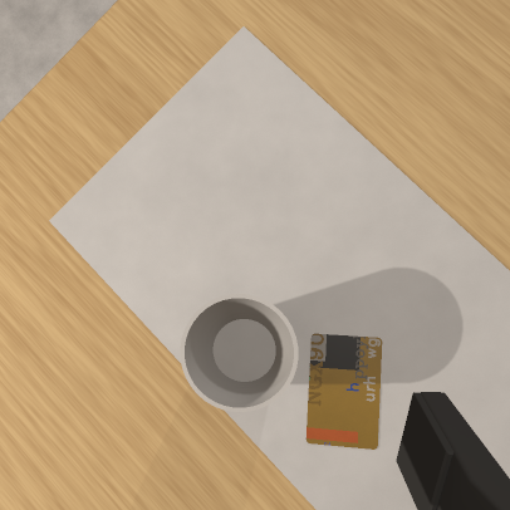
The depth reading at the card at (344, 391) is 18.3 inches.
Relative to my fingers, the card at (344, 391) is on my right.
